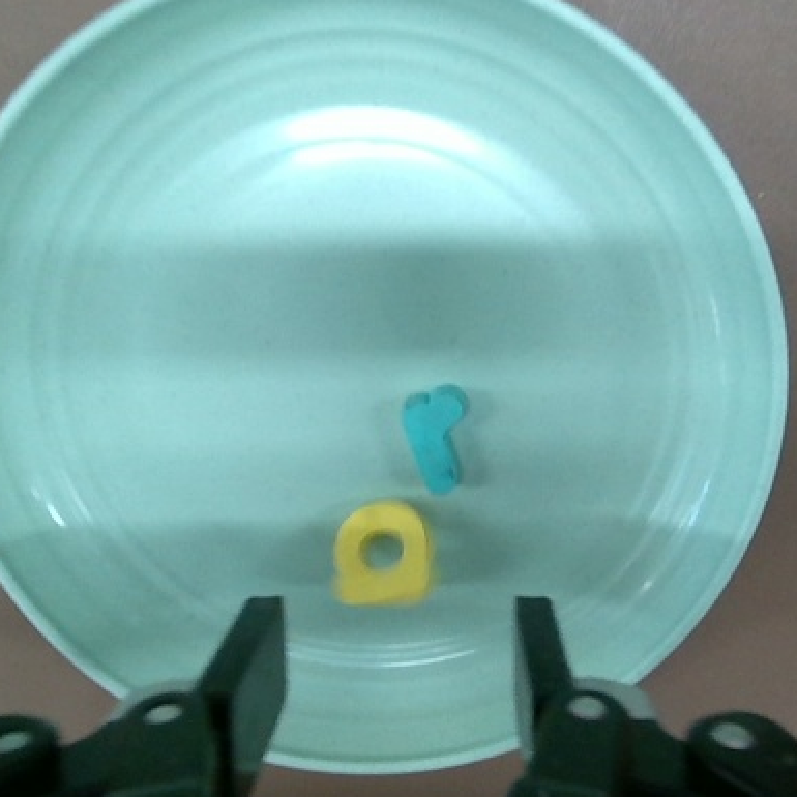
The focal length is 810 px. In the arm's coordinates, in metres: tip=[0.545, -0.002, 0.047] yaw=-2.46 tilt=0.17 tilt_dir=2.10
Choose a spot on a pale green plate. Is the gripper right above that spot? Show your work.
Pale green plate: pixel (294, 243)
Going straight down, the gripper lands at: (410, 541)
Gap right in the image ≈ -0.027 m
Gap up in the image ≈ 0.075 m
Image right, in the arm's axes = (cos(yaw), sin(yaw)) = (cos(-2.46), sin(-2.46)) = (-0.777, -0.630)
Image up, in the arm's axes = (-sin(yaw), cos(yaw)) = (0.630, -0.777)
Move = gap right * image right + gap up * image up = -0.027 * (-0.777, -0.630) + 0.075 * (0.630, -0.777) = (0.068, -0.041) m
New position = tip + move = (0.545, -0.002) + (0.068, -0.041) = (0.613, -0.043) m
Distance to move = sqrt(0.068^2 + (-0.041)^2) = 0.079 m
Lined up (within 0.02 m)? 0.079 >= 0.02, so no
